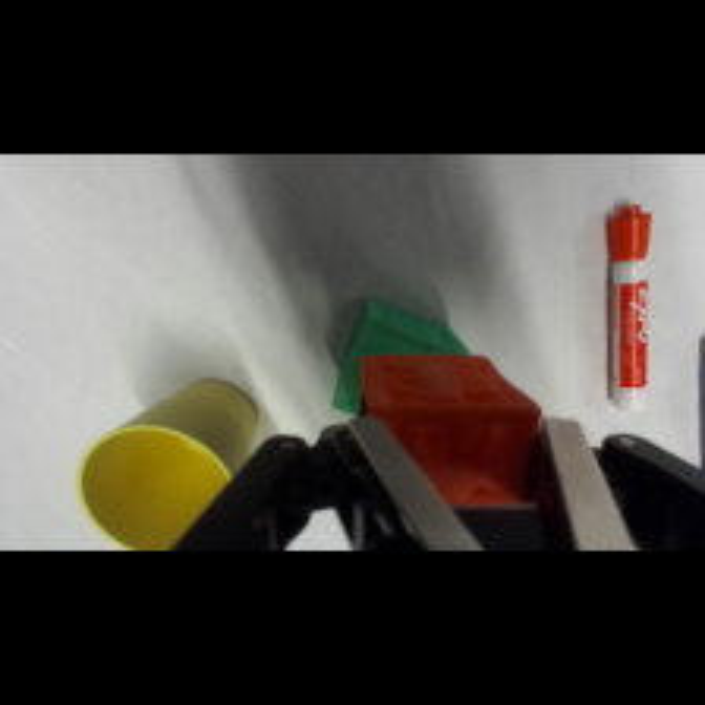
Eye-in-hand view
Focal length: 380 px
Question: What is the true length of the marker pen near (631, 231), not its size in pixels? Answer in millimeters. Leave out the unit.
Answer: 120

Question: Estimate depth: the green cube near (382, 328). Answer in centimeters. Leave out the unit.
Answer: 19.3

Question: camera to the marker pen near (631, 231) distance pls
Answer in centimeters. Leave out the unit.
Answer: 21.1

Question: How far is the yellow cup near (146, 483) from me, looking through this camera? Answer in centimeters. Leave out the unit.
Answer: 22.8

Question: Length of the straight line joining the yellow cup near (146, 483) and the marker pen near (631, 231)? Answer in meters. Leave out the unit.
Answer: 0.314

